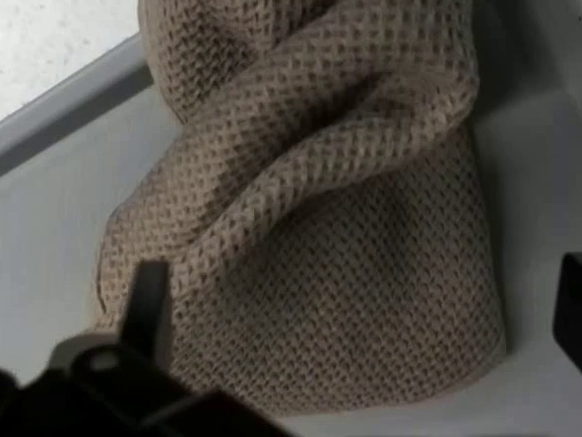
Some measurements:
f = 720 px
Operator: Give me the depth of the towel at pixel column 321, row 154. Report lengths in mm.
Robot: 217 mm
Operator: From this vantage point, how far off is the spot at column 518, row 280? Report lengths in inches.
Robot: 12.1 in
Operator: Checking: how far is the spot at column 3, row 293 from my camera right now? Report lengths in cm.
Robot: 34.1 cm
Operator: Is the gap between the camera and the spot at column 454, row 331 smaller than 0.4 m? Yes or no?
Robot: yes
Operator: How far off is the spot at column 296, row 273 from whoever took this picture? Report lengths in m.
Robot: 0.266 m
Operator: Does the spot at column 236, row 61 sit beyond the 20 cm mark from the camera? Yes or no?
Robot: yes
